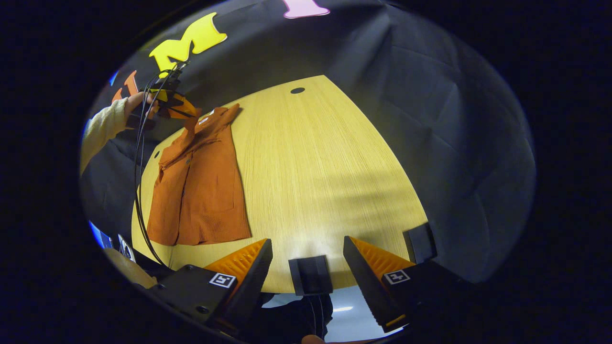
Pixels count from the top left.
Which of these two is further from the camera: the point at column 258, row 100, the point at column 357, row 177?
the point at column 258, row 100
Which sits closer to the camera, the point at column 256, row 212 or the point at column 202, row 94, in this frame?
the point at column 256, row 212
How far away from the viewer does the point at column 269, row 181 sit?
29.1 cm
